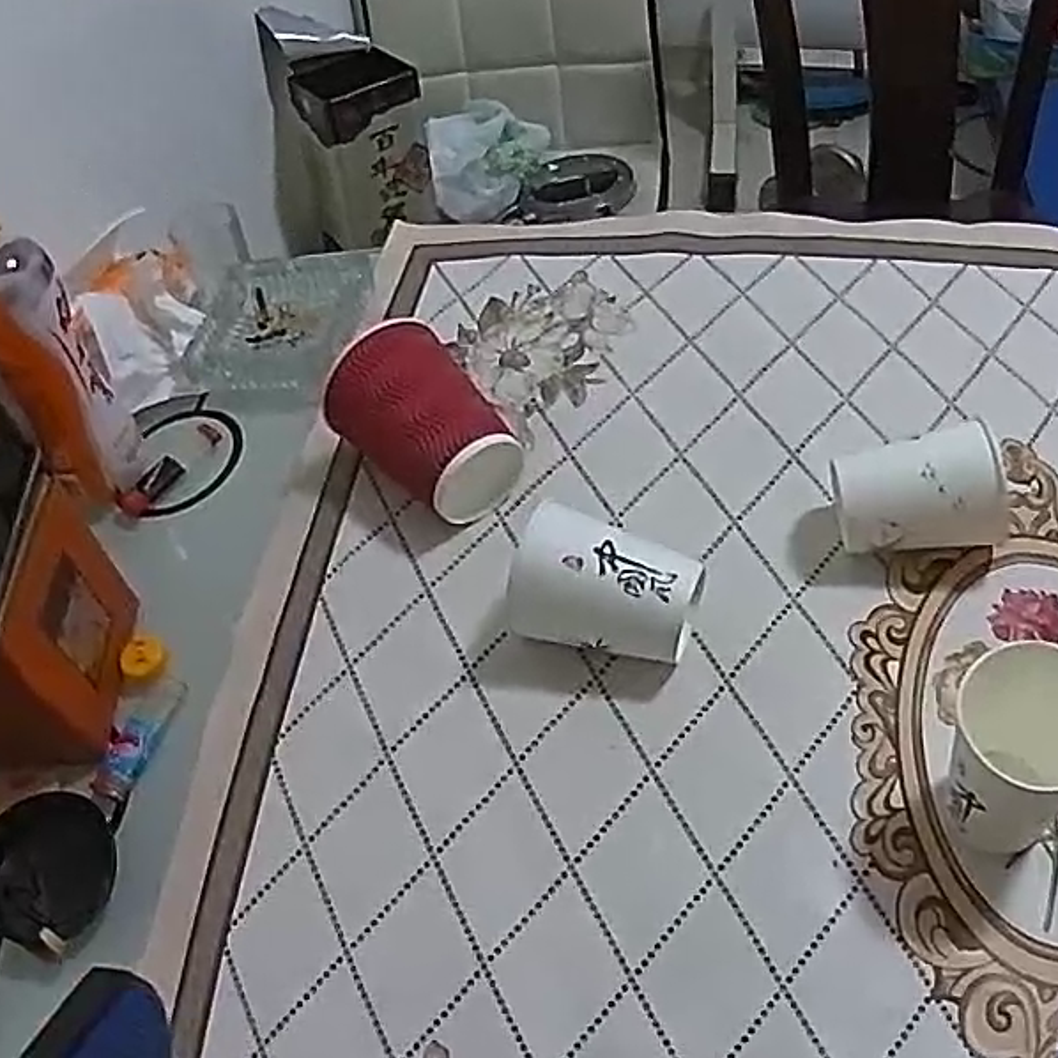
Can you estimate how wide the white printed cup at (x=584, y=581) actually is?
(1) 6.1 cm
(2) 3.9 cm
1

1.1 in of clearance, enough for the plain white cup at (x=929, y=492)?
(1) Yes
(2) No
2

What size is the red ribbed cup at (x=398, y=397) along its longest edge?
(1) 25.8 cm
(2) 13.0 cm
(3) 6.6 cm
2

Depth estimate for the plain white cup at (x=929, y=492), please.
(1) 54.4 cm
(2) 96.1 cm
1

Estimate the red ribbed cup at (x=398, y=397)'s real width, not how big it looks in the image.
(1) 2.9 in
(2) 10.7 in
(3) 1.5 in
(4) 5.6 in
1

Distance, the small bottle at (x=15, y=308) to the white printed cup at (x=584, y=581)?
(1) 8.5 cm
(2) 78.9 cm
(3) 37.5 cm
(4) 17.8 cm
3

